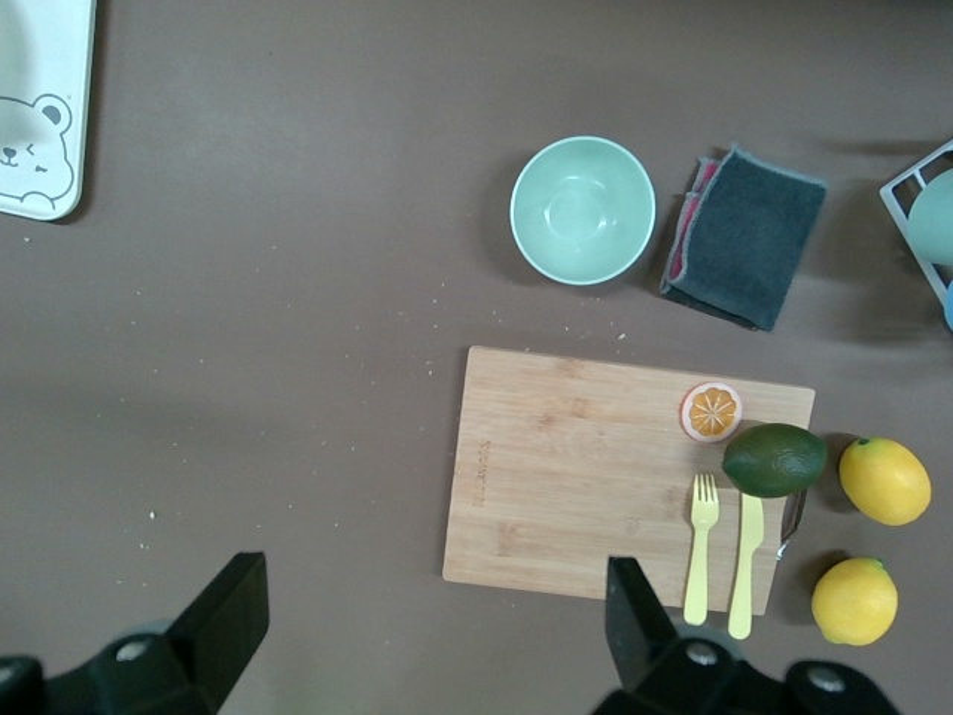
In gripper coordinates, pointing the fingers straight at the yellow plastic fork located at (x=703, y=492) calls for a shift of 22.6cm to the right and 10.9cm down.
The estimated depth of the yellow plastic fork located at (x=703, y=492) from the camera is 54.4cm.
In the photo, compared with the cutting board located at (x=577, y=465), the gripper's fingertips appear lower.
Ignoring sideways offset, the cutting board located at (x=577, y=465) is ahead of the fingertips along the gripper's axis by 37.8cm.
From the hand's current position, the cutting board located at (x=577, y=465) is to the right.
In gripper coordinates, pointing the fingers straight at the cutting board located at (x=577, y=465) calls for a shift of 10.7cm to the right and 8.5cm down.
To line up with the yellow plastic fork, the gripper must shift right.
